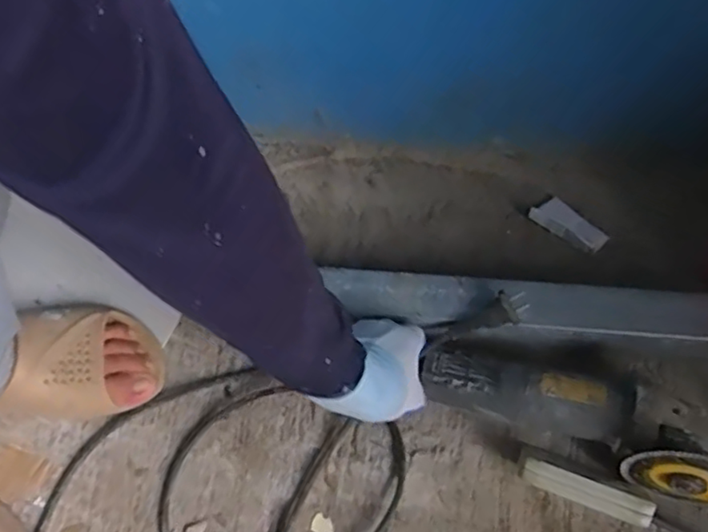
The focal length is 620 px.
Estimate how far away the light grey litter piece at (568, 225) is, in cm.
68.8
